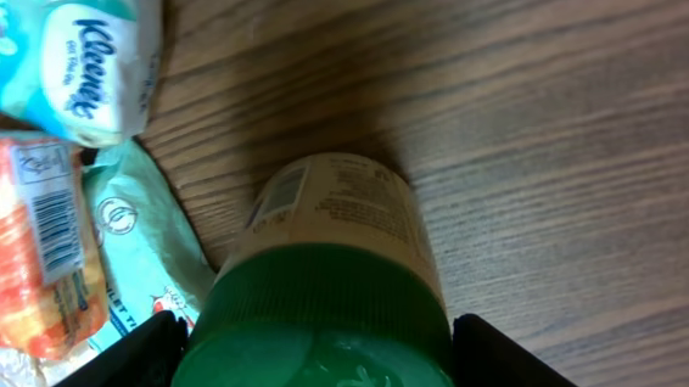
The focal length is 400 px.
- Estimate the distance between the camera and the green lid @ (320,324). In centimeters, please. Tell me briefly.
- Roughly 6.9 cm from the viewpoint.
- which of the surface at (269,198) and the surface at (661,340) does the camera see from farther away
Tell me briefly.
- The surface at (661,340) sits farther back.
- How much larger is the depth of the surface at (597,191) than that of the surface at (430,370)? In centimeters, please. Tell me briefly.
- Just about 8.0 cm.
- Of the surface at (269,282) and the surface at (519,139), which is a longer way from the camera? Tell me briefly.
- It's the surface at (519,139).
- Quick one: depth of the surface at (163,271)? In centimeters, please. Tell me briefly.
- Somewhere near 14.7 cm.
